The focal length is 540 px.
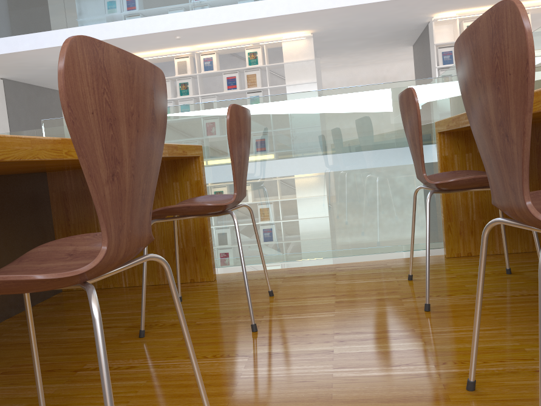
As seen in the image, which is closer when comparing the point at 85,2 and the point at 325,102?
the point at 325,102

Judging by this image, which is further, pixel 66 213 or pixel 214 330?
pixel 66 213

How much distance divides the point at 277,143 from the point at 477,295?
1512 millimetres

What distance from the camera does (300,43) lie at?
320 inches

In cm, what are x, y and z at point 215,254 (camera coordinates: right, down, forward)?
(-26, 24, 251)

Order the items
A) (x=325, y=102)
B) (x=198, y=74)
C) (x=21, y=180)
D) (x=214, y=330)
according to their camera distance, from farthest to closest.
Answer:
(x=198, y=74) → (x=325, y=102) → (x=21, y=180) → (x=214, y=330)

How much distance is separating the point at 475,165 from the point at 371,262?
2.03 feet

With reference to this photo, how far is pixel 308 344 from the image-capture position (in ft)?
4.85

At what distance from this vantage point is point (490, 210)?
93.1 inches

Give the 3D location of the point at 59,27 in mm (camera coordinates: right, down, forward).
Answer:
(-2930, -2437, 7440)

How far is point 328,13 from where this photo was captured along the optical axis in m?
7.07

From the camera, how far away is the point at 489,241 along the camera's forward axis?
238 centimetres

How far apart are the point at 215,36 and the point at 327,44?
2.24 metres

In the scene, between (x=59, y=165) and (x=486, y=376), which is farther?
(x=59, y=165)

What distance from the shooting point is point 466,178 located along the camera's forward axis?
1637mm

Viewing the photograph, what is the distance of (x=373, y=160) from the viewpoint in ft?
8.01

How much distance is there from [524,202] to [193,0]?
7.06 m

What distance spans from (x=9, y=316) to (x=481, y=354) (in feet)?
5.64

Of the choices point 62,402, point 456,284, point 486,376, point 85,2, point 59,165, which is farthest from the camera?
point 85,2

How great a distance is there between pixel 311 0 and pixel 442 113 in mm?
4972

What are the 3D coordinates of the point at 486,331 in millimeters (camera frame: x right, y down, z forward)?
(577, 344, 1448)

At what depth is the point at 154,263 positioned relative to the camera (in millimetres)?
2417

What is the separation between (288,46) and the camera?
26.7 ft
